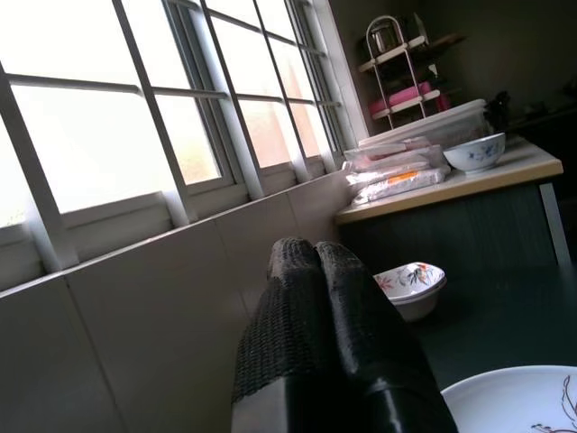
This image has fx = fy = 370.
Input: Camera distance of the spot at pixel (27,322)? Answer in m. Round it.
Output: 0.26 metres
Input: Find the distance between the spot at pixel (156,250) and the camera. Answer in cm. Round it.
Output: 37 centimetres
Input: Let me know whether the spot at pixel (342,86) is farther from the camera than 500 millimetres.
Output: yes
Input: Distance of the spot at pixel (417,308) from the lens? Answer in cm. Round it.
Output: 51 centimetres
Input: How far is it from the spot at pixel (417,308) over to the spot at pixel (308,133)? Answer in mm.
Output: 581 millimetres
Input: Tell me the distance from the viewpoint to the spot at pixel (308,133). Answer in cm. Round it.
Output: 96 centimetres
